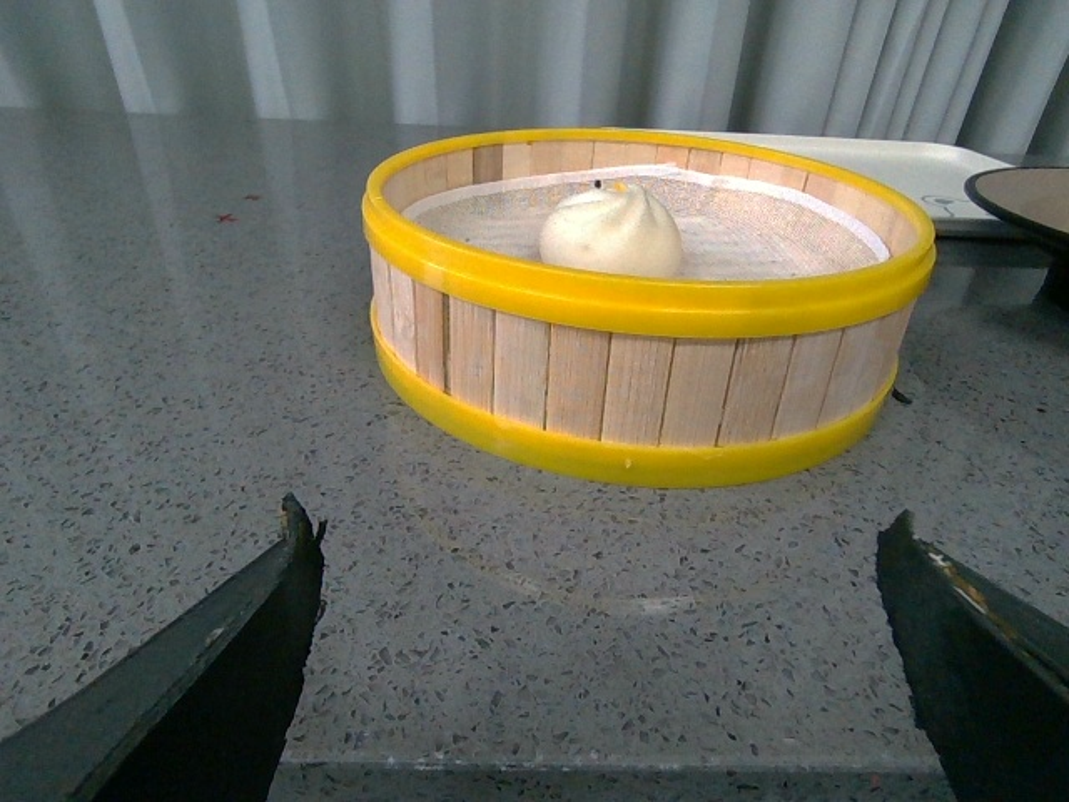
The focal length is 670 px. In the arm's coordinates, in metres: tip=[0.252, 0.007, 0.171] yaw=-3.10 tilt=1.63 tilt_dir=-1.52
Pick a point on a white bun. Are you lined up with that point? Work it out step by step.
White bun: at (613, 231)
Where the gripper would land if lowered straight down: (572, 794)
Offset right in the image ~ 0.020 m
Offset up in the image ~ 0.172 m
Image right, in the arm's axes = (cos(yaw), sin(yaw)) = (cos(-3.10), sin(-3.10)) = (-0.999, -0.042)
Image up, in the arm's axes = (-sin(yaw), cos(yaw)) = (0.042, -0.999)
Move = offset right * image right + offset up * image up = 0.020 * (-0.999, -0.042) + 0.172 * (0.042, -0.999) = (-0.013, -0.173) m
Target = tip + move = (0.252, 0.007) + (-0.013, -0.173) = (0.239, -0.166) m
Distance to move = sqrt((-0.013)**2 + (-0.173)**2) = 0.173 m
Lined up (within 0.02 m)? 0.173 >= 0.02, so no
